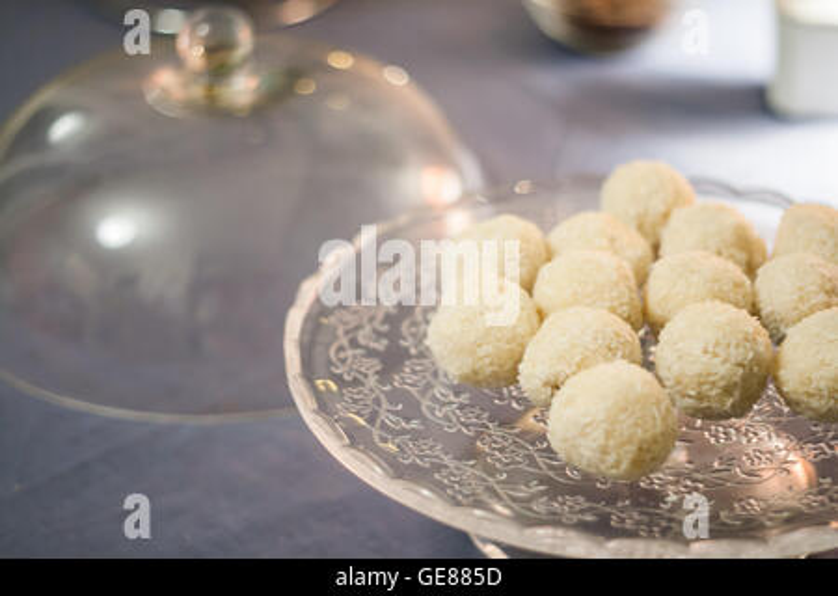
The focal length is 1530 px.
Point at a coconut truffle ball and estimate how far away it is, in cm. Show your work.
Position in the image: (613, 421)
Edge pixels: (550, 410), (676, 433)
Span in pixels = sqrt((676 - 550)^2 + (433 - 410)^2) = 128 px
Actual span: about 3.3 cm
Depth = focal length * actual span / span in pixels = 1530 * 3.3 / 128 = 39.4 cm
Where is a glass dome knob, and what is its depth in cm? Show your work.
Position in the image: (215, 41)
Edge pixels: (179, 54), (252, 27)
Span in pixels = sqrt((252 - 179)^2 + (54 - 27)^2) = 78 px
Actual span: about 2.7 cm
Depth = focal length * actual span / span in pixels = 1530 * 2.7 / 78 = 53.0 cm
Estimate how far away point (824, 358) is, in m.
0.398
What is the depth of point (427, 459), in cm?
40.6
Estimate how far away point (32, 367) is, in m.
0.520
